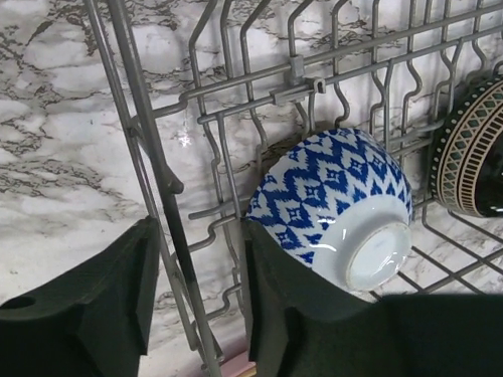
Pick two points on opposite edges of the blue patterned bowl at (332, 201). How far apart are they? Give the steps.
True size ≈ 9.2 cm
Edge pixels: (284, 155), (404, 260)
Apparent size = sqrt((404 - 284)^2 + (260 - 155)^2) = 159 px
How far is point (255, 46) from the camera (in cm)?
21.6
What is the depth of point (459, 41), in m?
0.266
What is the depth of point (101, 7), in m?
0.178
